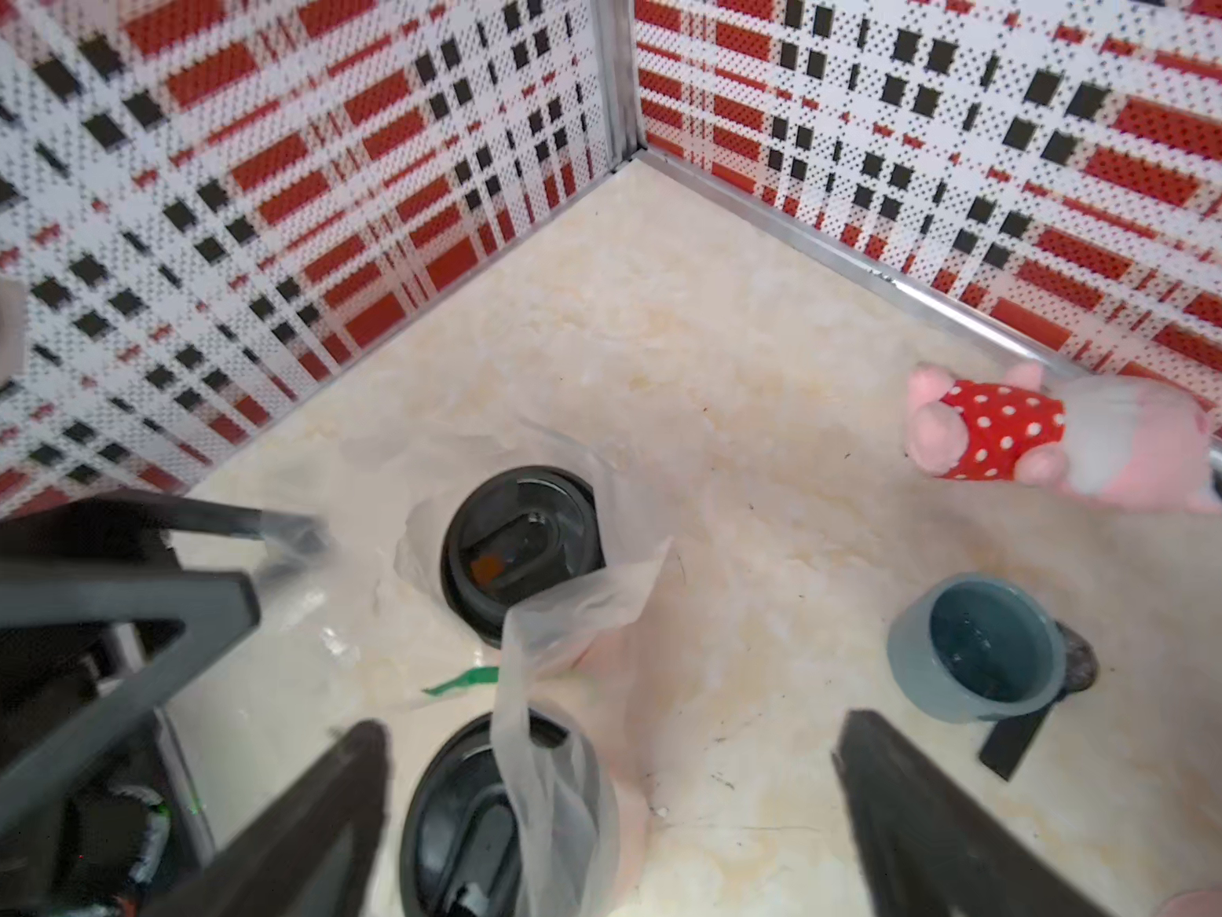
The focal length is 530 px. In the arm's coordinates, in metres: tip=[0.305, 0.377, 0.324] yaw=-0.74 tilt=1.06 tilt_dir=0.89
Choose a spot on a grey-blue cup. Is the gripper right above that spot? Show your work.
Grey-blue cup: at (975, 643)
Where the gripper would land: (660, 822)
Error right in the picture ~ 0.221 m
Error up in the picture ~ 0.098 m
Picture right, in the arm's axes = (cos(yaw), sin(yaw)) = (cos(-0.74), sin(-0.74)) = (0.738, -0.674)
Picture up, in the arm's axes = (-sin(yaw), cos(yaw)) = (0.674, 0.738)
Move = error right * picture right + error up * picture up = 0.221 * (0.738, -0.674) + 0.098 * (0.674, 0.738) = (0.229, -0.077) m
New position = tip + move = (0.305, 0.377) + (0.229, -0.077) = (0.534, 0.300) m
Distance to move = sqrt(0.229**2 + (-0.077)**2) = 0.242 m
Lined up (within 0.02 m)? 0.242 >= 0.02, so no
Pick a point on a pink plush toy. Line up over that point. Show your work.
Pink plush toy: at (1116, 440)
Where the gripper would land: (660, 822)
Error right in the picture ~ 0.315 m
Error up in the picture ~ 0.199 m
Picture right, in the arm's axes = (cos(yaw), sin(yaw)) = (cos(-0.74), sin(-0.74)) = (0.738, -0.674)
Picture up, in the arm's axes = (-sin(yaw), cos(yaw)) = (0.674, 0.738)
Move = error right * picture right + error up * picture up = 0.315 * (0.738, -0.674) + 0.199 * (0.674, 0.738) = (0.367, -0.065) m
New position = tip + move = (0.305, 0.377) + (0.367, -0.065) = (0.672, 0.312) m
Distance to move = sqrt(0.367**2 + (-0.065)**2) = 0.373 m
Lined up to begin with (within 0.02 m)? 0.373 >= 0.02, so no
